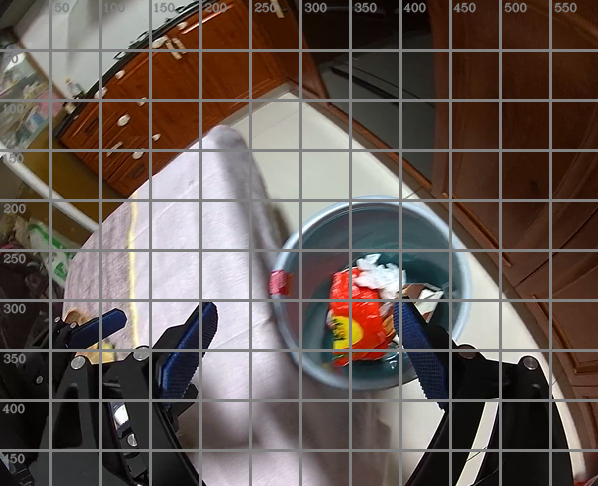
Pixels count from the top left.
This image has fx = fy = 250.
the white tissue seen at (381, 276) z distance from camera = 40 centimetres
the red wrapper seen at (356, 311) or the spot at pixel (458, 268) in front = The spot at pixel (458, 268)
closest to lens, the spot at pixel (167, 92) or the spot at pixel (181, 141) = The spot at pixel (167, 92)
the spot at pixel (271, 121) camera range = 126 centimetres
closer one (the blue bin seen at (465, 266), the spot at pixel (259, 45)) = The blue bin seen at (465, 266)
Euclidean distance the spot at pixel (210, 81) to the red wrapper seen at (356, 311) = 133 centimetres
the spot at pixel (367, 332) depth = 35 centimetres
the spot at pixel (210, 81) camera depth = 109 centimetres
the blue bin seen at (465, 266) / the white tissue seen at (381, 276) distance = 18 centimetres
